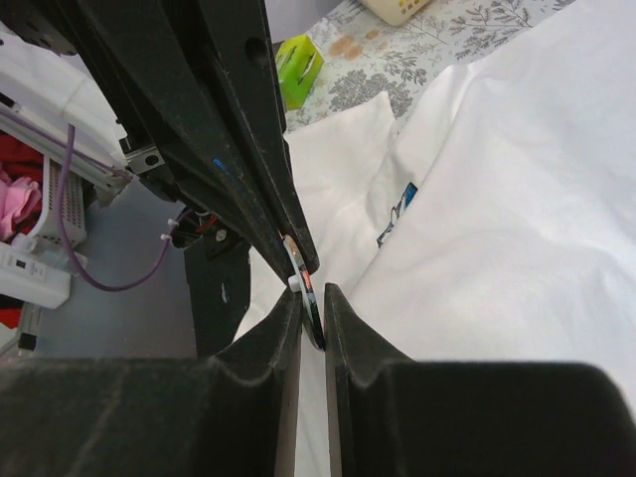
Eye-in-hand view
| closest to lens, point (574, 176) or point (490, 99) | Point (574, 176). |
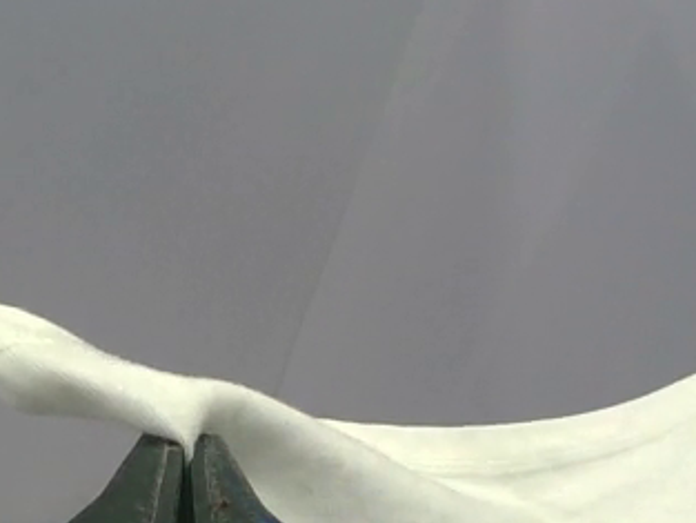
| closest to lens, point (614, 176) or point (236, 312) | Point (614, 176). |
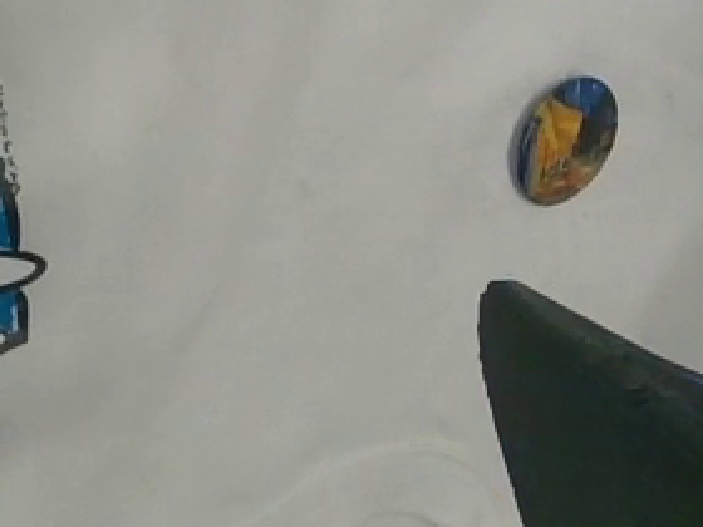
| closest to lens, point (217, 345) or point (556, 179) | Point (217, 345). |
